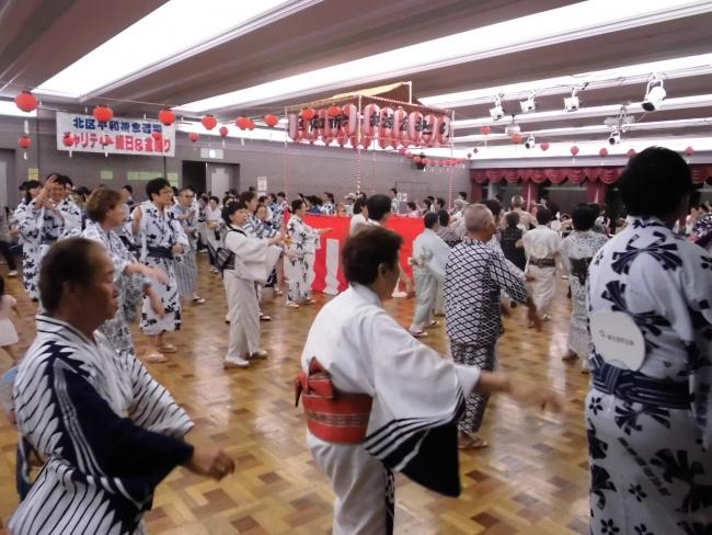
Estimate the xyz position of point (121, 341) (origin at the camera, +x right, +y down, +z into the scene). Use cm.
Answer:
(-144, 45, 332)

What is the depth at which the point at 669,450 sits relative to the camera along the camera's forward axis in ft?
4.51

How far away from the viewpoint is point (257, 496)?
245cm

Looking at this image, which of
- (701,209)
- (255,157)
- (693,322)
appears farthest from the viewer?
(255,157)

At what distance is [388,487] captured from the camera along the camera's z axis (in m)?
1.61

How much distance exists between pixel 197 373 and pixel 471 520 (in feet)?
8.26

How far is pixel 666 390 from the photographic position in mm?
1370

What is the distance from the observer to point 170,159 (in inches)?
498

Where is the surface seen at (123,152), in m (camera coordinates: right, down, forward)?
(-4.81, -2.37, 11.20)

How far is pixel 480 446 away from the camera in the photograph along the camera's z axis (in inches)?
118

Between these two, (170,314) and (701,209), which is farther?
(701,209)

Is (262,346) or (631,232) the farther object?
(262,346)

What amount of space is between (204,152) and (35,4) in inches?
322

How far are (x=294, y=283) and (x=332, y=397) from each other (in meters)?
5.46

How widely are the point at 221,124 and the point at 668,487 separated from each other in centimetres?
1284

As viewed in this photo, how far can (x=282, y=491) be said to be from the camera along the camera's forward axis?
8.17 feet

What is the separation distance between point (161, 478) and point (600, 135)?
14.7 meters

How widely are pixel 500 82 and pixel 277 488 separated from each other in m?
6.77

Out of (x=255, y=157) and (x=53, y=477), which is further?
(x=255, y=157)

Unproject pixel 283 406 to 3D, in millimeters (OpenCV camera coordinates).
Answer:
(-475, 904, 3529)

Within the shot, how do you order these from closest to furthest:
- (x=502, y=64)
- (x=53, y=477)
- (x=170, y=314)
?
(x=53, y=477)
(x=170, y=314)
(x=502, y=64)

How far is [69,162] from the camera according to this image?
1139cm

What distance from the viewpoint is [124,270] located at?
3.15 metres
